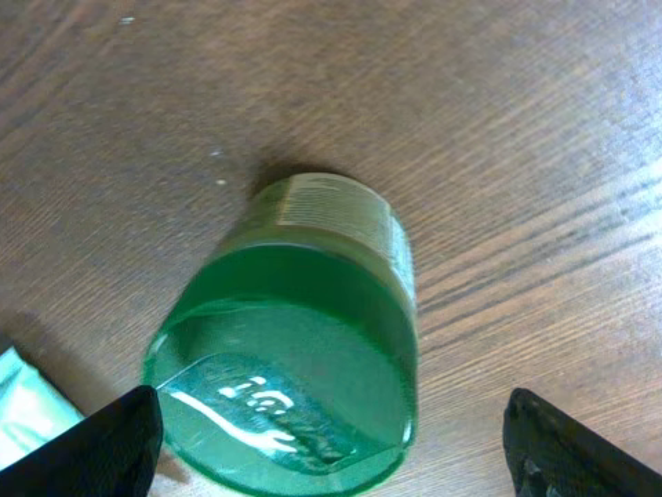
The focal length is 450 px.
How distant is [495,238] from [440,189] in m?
0.028

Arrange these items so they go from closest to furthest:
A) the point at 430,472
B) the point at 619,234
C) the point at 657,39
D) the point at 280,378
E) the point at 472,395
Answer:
the point at 280,378 → the point at 657,39 → the point at 619,234 → the point at 472,395 → the point at 430,472

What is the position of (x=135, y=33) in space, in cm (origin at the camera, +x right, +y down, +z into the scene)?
(-6.5, -7.2, 14.8)

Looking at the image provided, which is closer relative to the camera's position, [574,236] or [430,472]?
[574,236]

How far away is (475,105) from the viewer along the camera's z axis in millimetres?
146

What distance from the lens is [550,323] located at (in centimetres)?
18.0

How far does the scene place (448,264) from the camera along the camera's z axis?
173 millimetres

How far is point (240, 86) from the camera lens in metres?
0.152

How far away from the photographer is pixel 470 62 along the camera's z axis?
0.140 metres

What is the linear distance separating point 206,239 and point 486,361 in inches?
5.06

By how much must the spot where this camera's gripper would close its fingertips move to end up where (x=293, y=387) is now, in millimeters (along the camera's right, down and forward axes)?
(-8, -3, 6)

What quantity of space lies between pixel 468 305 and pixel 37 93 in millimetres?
182

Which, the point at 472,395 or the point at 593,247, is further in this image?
the point at 472,395

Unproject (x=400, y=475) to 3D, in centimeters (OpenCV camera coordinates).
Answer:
(3.6, 11.8, 23.3)

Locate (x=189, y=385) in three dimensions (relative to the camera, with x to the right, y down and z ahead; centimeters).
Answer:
(-3.2, 3.1, 10.2)

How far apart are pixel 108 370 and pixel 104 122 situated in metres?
0.126

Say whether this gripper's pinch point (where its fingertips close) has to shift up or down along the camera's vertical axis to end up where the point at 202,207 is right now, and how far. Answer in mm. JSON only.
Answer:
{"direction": "up", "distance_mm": 50}

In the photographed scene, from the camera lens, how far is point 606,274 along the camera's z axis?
16.8 centimetres

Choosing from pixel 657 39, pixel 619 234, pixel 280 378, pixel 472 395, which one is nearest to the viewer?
pixel 280 378

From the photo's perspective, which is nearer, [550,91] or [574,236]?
[550,91]

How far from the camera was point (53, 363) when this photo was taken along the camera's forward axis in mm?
225

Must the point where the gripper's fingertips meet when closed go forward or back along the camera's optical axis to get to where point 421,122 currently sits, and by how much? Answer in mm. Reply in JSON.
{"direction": "forward", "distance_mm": 56}

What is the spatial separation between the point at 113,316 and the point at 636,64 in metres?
0.224

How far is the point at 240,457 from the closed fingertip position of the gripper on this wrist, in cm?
3.1

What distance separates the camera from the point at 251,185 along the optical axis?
6.61 inches

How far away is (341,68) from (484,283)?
0.097 meters

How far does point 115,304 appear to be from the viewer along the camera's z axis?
0.202m
